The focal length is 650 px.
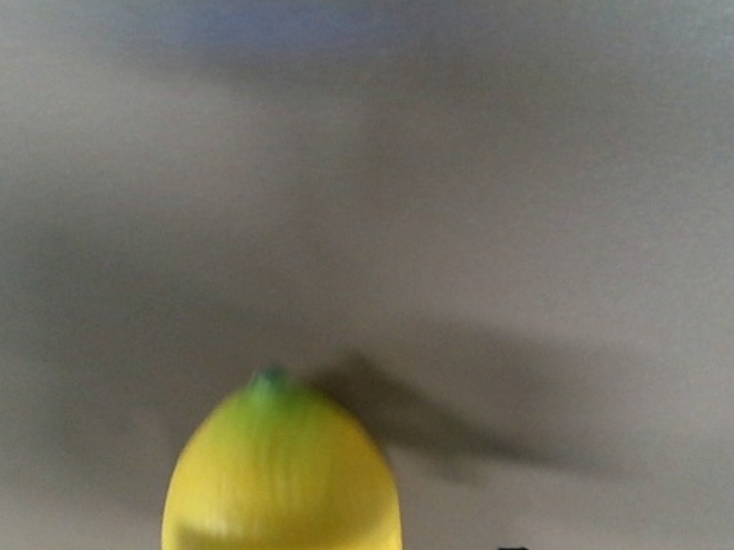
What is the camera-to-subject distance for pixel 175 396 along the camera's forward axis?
0.641ft

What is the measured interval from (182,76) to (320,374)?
84 millimetres

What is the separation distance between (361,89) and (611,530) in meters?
0.138

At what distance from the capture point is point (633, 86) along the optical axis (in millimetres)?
132

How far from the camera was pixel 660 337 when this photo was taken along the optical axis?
15.3cm

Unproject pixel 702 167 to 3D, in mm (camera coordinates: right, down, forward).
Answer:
(68, -22, 135)

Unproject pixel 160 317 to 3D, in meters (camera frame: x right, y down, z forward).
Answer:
(-0.059, 0.012, 0.183)

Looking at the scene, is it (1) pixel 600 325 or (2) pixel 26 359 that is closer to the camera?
(1) pixel 600 325

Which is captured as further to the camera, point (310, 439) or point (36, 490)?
point (36, 490)

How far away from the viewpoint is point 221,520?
14.0cm

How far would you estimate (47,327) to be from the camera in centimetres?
19.5

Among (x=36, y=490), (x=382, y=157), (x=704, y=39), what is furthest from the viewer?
(x=36, y=490)

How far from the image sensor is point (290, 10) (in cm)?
14.0

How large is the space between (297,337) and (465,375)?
0.151 ft

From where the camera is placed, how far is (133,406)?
0.202 m

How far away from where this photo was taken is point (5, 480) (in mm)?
234

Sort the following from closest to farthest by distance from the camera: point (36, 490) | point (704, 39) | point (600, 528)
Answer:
point (704, 39) → point (600, 528) → point (36, 490)

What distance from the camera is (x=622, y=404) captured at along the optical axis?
163 mm

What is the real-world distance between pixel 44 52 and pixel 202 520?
0.116 meters

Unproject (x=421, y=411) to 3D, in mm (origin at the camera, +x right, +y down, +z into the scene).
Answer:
(15, 38, 177)

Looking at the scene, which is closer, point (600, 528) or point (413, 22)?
point (413, 22)

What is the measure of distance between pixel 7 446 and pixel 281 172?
0.507 ft

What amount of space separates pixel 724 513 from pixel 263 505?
0.403ft
